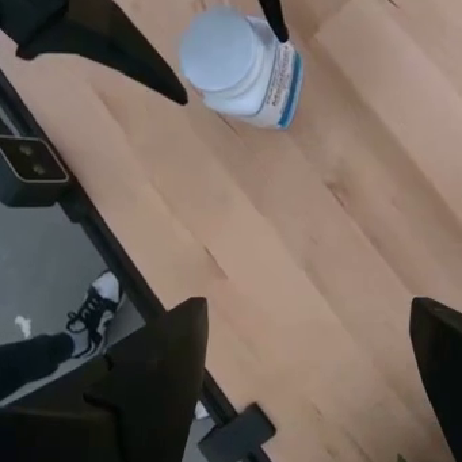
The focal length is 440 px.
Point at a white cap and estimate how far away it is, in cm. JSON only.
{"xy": [220, 44], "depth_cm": 20.6}
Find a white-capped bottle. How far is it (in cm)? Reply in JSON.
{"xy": [241, 67], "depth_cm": 20.6}
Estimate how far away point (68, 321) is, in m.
1.337
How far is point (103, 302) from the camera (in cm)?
130.6
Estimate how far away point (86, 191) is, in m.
0.344
